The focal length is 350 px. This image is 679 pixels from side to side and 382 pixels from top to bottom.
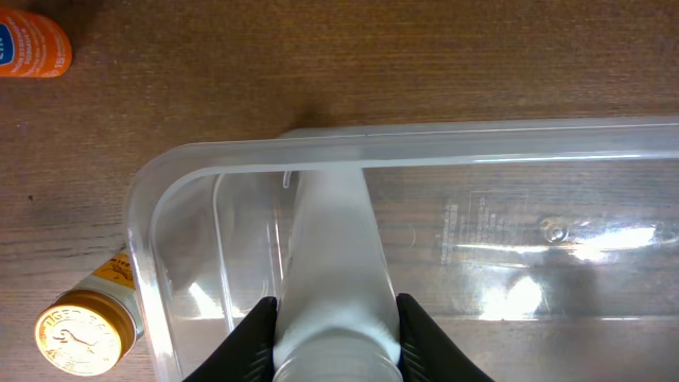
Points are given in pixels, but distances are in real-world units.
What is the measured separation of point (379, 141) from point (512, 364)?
0.20 m

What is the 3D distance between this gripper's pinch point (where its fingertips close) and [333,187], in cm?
4.1

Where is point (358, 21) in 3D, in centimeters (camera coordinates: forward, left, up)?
(15.5, -0.8, 7.7)

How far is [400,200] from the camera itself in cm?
17.9

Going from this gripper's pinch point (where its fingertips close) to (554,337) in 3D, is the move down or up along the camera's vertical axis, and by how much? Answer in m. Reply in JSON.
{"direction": "down", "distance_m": 0.053}

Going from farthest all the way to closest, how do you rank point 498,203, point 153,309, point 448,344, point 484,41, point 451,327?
1. point 451,327
2. point 498,203
3. point 484,41
4. point 153,309
5. point 448,344

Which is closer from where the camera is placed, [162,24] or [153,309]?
[153,309]

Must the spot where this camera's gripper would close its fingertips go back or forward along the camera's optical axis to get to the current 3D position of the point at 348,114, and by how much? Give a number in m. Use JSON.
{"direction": "forward", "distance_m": 0.072}

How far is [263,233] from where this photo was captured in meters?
0.19

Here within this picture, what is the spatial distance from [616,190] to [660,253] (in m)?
0.05

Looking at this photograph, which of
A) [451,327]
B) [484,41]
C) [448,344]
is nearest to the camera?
[448,344]

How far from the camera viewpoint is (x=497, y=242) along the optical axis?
18.5cm

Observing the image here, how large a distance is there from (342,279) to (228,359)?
1.25 inches

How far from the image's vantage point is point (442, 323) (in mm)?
202

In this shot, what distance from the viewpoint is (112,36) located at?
0.16 meters

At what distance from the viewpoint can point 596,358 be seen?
205mm

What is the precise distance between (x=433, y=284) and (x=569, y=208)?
0.266 ft

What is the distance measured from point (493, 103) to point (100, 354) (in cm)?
21.4

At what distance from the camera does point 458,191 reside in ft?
0.58

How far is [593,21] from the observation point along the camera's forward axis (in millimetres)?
152

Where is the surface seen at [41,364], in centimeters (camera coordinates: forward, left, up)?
(22.2, 19.5, -11.3)

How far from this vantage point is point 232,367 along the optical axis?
0.197 ft

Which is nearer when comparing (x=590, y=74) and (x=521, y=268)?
(x=590, y=74)

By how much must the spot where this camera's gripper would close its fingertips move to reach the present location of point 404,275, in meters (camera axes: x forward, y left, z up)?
(0.098, -0.037, -0.013)

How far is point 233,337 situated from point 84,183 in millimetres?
166

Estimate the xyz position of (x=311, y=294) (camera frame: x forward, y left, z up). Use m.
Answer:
(0.082, 0.007, -0.025)

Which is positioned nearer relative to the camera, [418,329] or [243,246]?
[418,329]
